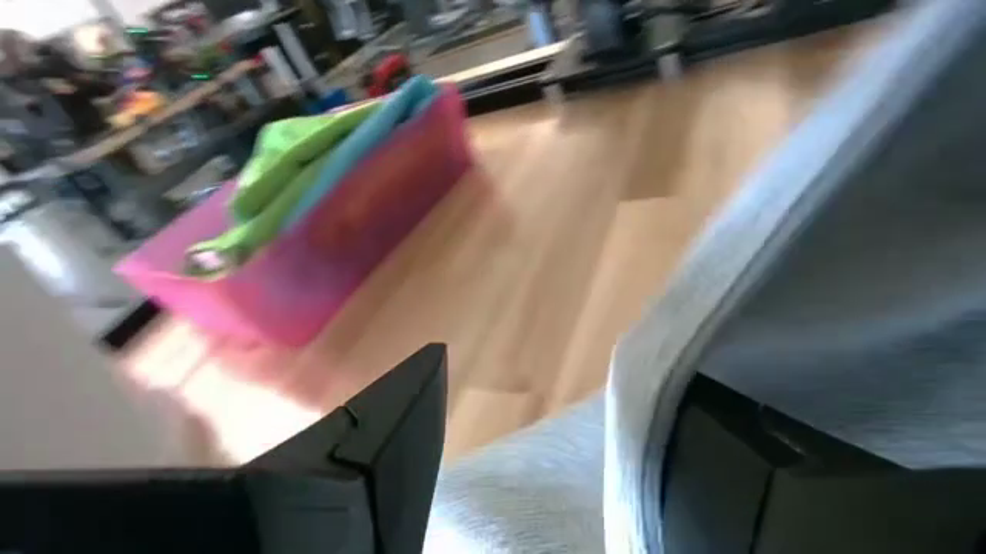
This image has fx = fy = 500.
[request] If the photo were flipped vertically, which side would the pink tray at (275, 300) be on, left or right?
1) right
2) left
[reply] 2
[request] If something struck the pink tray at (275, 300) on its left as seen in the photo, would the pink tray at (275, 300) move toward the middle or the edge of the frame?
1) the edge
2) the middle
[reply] 2
